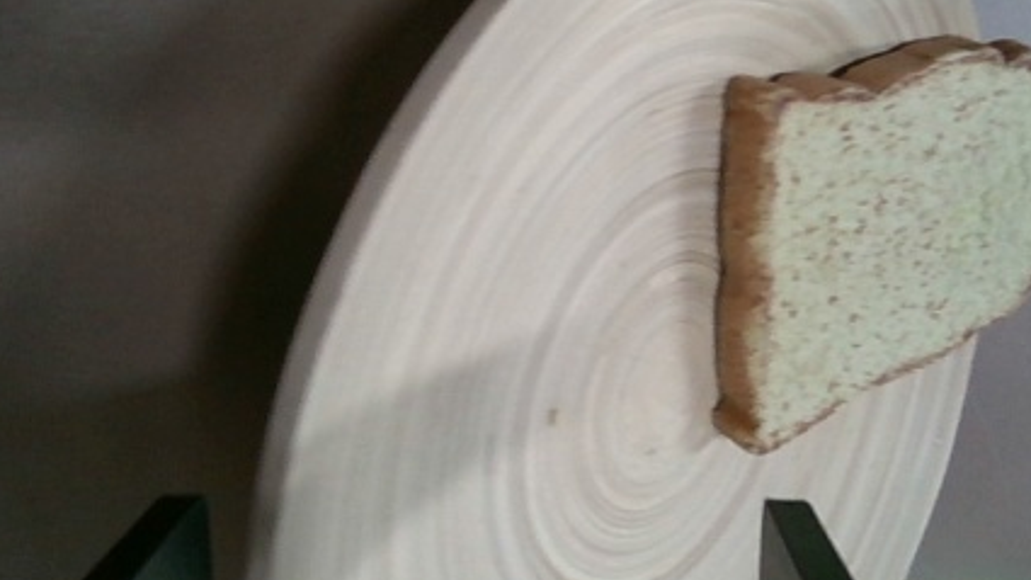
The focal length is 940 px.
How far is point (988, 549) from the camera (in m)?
0.575
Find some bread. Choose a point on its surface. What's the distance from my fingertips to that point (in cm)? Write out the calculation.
Where the fingertips would meet: pixel (484, 555), depth ≈ 16.4 cm
Bread: pixel (889, 229), depth ≈ 29.0 cm
Forward = object depth - fingertip depth = 29.0 - 16.4 = 12.6 cm
Right of the fingertips ≈ 11.7 cm
Down from the fingertips ≈ -5.3 cm
Total distance = √(forward² + right² + down²) = √(12.6² + 11.7² + (-5.3)²) = 18.0 cm
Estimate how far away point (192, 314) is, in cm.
18.2
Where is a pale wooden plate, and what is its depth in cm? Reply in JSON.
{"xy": [537, 338], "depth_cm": 22.8}
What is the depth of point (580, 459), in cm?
25.4
